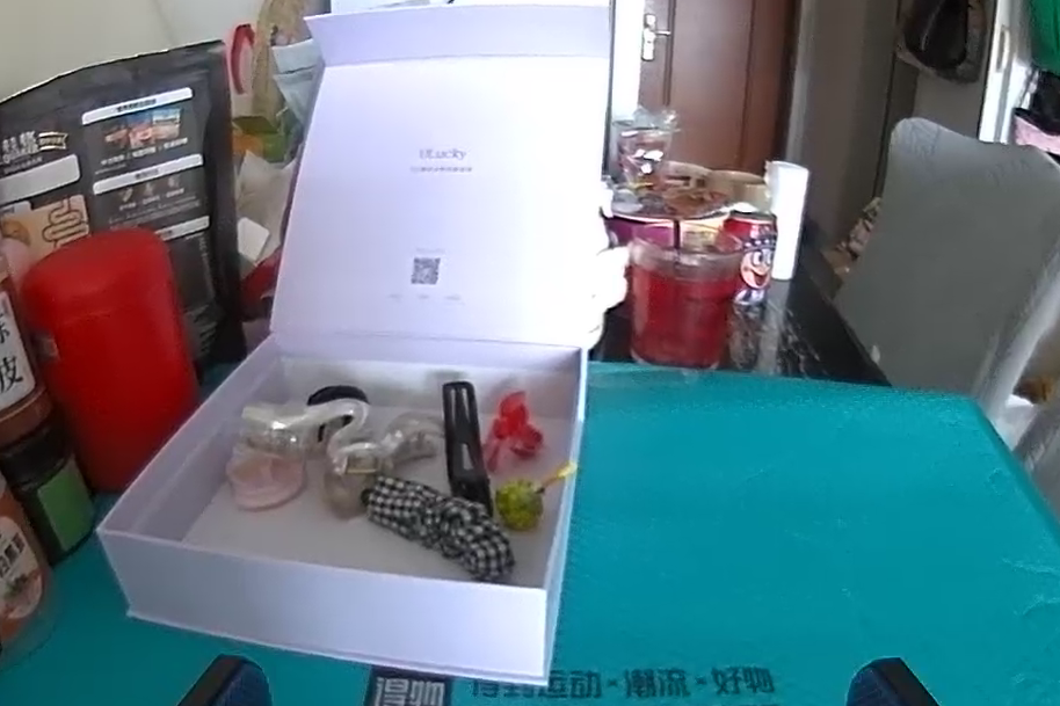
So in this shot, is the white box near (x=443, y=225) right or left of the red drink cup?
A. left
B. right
A

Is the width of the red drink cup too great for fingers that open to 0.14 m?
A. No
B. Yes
A

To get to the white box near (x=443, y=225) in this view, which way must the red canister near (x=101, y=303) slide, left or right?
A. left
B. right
B

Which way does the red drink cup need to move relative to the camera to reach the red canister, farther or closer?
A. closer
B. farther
A

